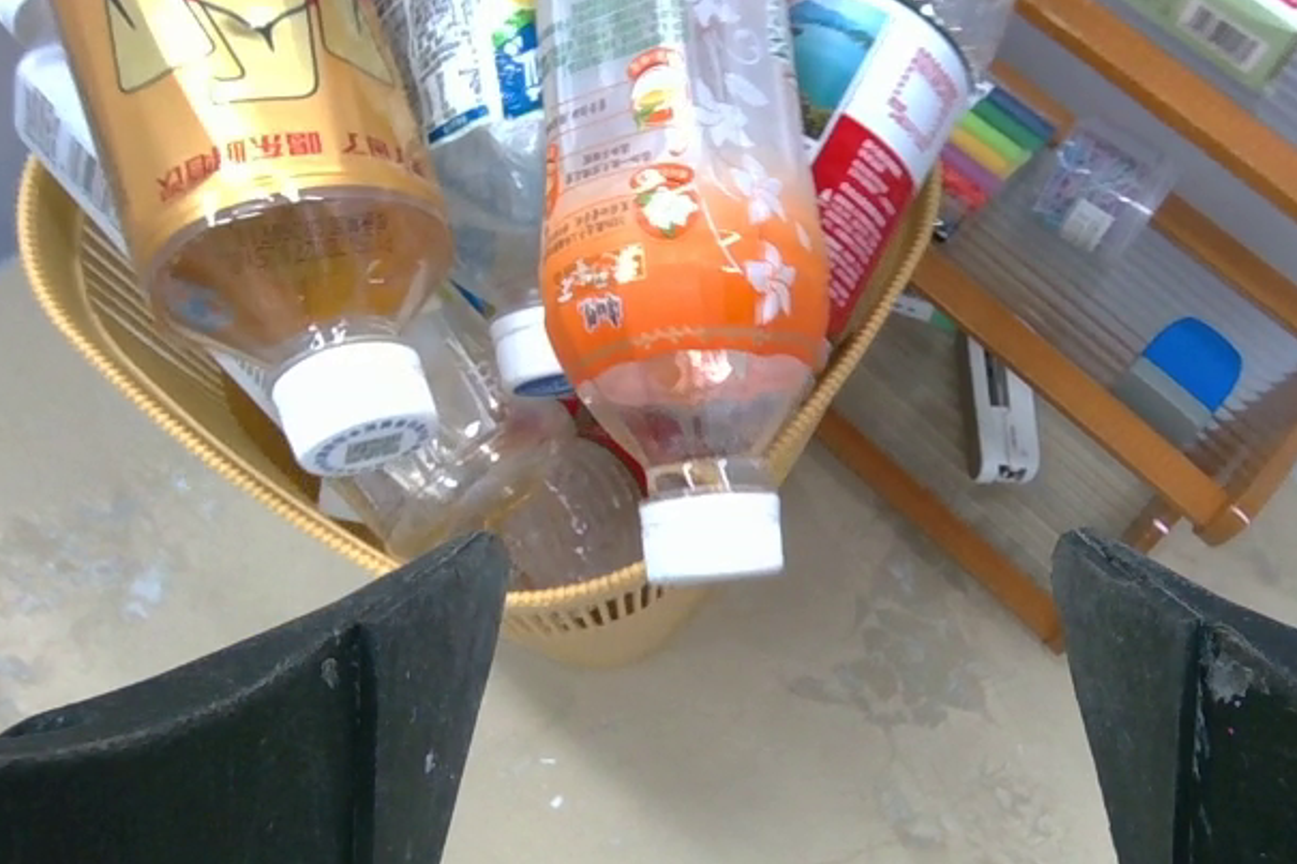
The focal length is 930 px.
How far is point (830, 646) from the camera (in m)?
0.54
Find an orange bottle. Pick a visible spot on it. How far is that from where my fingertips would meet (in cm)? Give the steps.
Where the fingertips would meet: pixel (777, 546), depth ≈ 15.0 cm
Orange bottle: pixel (217, 22), depth ≈ 18.7 cm
Forward = object depth - fingertip depth = 18.7 - 15.0 = 3.7 cm
Right of the fingertips ≈ -11.5 cm
Down from the fingertips ≈ -10.3 cm
Straight-line distance = √(forward² + right² + down²) = √(3.7² + (-11.5)² + (-10.3)²) = 15.9 cm
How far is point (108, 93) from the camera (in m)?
0.18
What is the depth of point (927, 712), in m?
0.54
